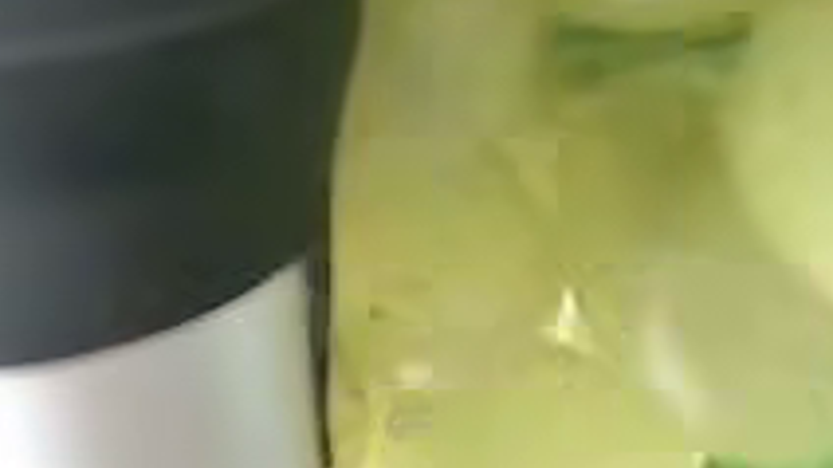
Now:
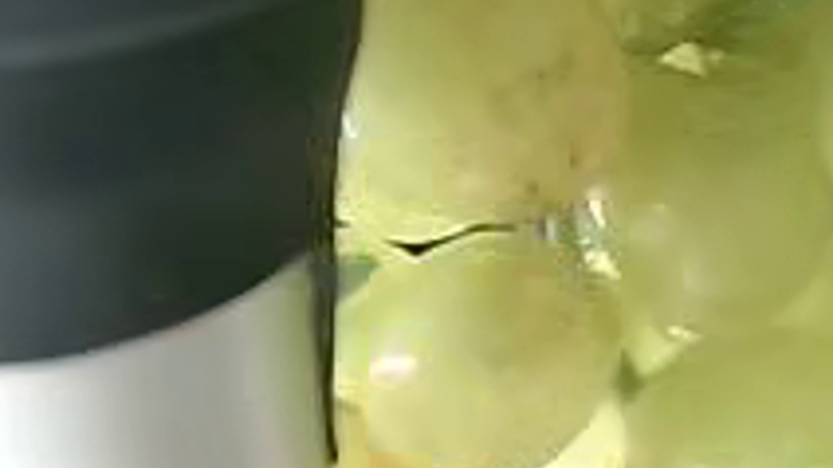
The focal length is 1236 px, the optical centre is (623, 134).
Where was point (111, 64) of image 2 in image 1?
on the gripper
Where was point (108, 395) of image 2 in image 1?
on the gripper
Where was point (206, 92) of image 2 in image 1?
on the gripper
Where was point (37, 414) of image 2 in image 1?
on the gripper
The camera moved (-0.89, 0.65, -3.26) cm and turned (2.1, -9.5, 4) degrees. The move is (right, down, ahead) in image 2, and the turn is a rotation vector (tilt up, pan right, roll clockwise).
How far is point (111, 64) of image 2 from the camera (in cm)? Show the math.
Match in image 1: it moves with the camera, so can't triangulate
Estimated depth ≈ 5.5 cm
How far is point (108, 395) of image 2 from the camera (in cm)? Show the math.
Match in image 1: it moves with the camera, so can't triangulate
Estimated depth ≈ 6.6 cm
